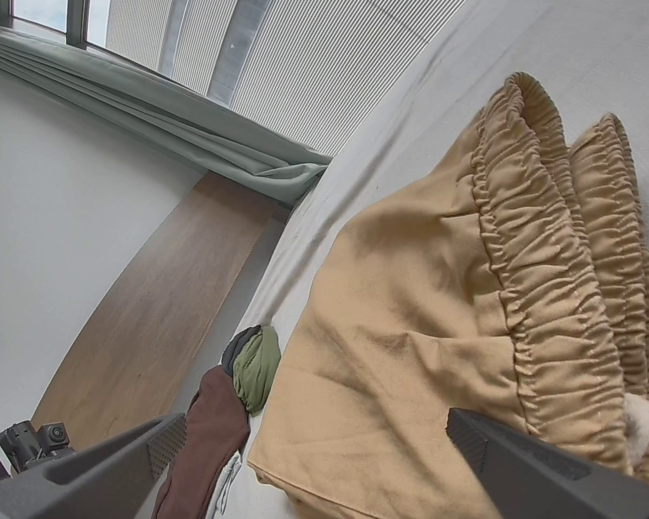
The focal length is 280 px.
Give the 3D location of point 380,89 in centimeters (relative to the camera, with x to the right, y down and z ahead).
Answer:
(21.0, -62.9, 94.6)

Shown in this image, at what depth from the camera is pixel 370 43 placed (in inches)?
33.10

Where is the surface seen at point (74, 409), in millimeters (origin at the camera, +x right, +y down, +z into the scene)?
(-761, 446, 595)

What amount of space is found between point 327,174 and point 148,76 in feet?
3.04

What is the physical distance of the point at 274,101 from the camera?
3.503 ft

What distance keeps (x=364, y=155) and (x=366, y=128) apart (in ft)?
0.94

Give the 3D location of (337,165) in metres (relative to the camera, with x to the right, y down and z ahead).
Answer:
(0.045, -0.320, 0.935)

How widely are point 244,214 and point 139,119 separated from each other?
70.4 centimetres

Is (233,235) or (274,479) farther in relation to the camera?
(233,235)

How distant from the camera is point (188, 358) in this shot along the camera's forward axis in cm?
84.4

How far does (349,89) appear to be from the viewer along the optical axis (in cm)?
97.6

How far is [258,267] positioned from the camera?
1.16 meters

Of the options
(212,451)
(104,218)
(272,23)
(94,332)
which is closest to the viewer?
(212,451)

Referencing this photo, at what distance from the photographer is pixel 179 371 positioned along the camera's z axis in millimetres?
808

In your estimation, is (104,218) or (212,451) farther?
(104,218)

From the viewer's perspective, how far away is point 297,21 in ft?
2.75

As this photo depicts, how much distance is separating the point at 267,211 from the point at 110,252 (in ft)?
2.34

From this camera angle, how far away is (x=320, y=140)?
1.15 metres

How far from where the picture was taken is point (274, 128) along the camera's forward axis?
115.1 cm

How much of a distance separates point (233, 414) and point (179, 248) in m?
0.83

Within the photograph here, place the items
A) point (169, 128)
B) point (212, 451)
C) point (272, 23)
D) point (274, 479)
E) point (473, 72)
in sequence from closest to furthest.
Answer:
1. point (274, 479)
2. point (473, 72)
3. point (212, 451)
4. point (272, 23)
5. point (169, 128)

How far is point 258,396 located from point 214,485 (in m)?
0.14

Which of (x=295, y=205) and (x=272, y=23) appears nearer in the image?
(x=272, y=23)
